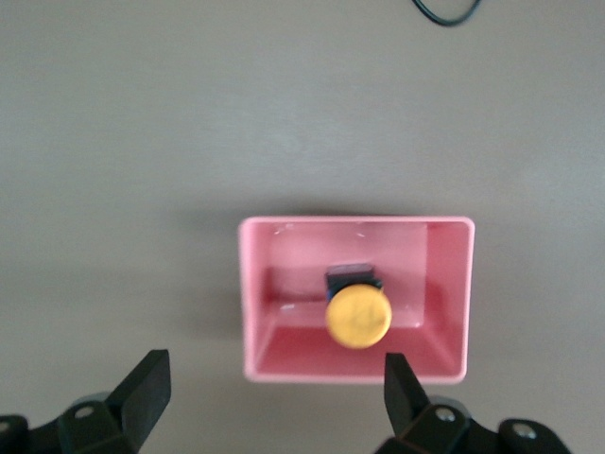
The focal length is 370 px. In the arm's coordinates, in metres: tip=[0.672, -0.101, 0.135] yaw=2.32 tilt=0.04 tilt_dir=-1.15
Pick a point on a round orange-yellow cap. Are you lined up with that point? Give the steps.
Round orange-yellow cap: at (358, 317)
Where the gripper would land: (297, 284)
Error right in the picture: about 0.043 m
Error up in the picture: about -0.001 m
Picture right, in the arm's axes = (cos(yaw), sin(yaw)) = (cos(2.32), sin(2.32)) = (-0.681, 0.732)
Picture up, in the arm's axes = (-sin(yaw), cos(yaw)) = (-0.732, -0.681)
Move = error right * picture right + error up * picture up = 0.043 * (-0.681, 0.732) + (-0.001) * (-0.732, -0.681) = (-0.029, 0.032) m
Target = tip + move = (0.672, -0.101) + (-0.029, 0.032) = (0.643, -0.069) m
Length of the move = sqrt((-0.029)^2 + 0.032^2) = 0.043 m
Lined up (within 0.02 m)? 0.043 >= 0.02, so no
